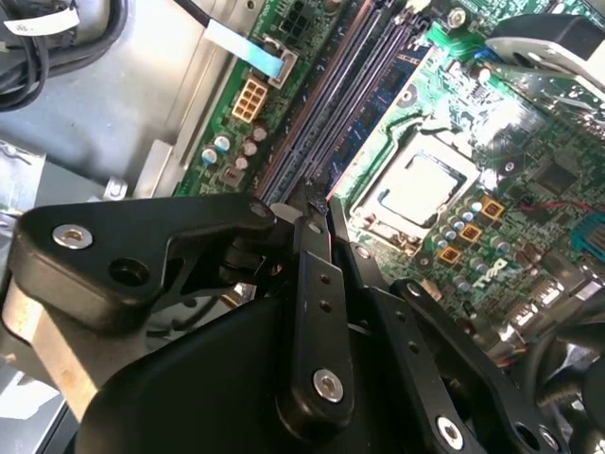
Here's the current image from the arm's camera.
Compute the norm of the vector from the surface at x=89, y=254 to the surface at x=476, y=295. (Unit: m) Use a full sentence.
Going straight from the surface at x=89, y=254 to the surface at x=476, y=295 covers 0.252 meters.

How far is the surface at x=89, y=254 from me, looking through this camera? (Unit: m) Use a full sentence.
The picture puts the surface at x=89, y=254 at a depth of 0.067 meters.

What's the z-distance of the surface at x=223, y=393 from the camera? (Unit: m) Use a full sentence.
Relative to the camera, the surface at x=223, y=393 sits at a depth of 0.061 meters.

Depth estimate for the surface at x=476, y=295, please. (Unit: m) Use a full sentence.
From the viewpoint of this photo, the surface at x=476, y=295 is 0.257 meters away.

